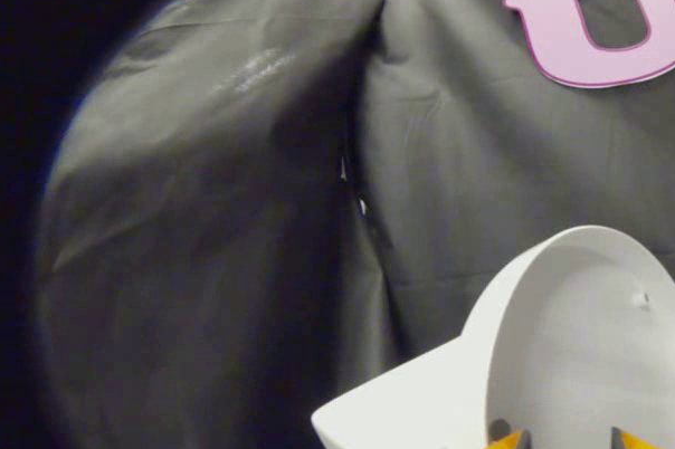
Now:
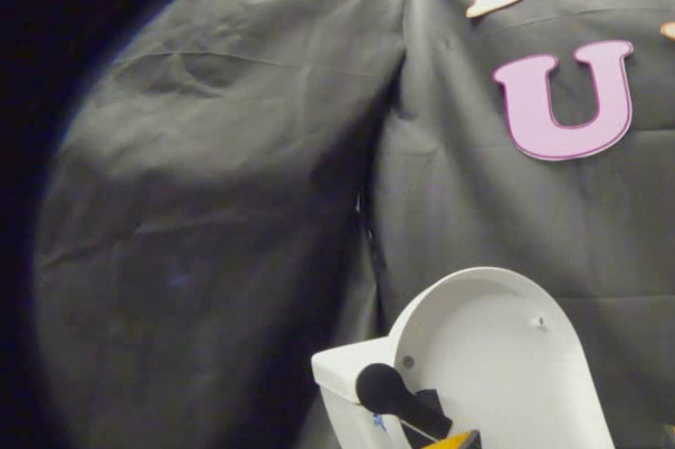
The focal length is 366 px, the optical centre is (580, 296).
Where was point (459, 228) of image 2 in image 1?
[483, 180]
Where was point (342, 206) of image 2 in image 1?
[322, 173]
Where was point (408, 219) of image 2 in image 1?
[413, 177]
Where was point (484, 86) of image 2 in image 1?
[492, 16]
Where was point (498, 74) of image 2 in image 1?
[511, 0]
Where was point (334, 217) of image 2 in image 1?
[316, 187]
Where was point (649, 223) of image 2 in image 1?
out of view
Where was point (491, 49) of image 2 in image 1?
out of view
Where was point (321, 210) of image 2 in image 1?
[297, 180]
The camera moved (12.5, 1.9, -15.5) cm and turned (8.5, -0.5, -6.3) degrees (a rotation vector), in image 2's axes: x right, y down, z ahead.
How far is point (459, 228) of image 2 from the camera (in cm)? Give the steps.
Match in image 1: (483, 180)
Lens distortion: too large to triangulate
Estimated depth ≈ 74.1 cm
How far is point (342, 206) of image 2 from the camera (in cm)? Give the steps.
Match in image 1: (322, 173)
Lens distortion: too large to triangulate
Estimated depth ≈ 62.8 cm
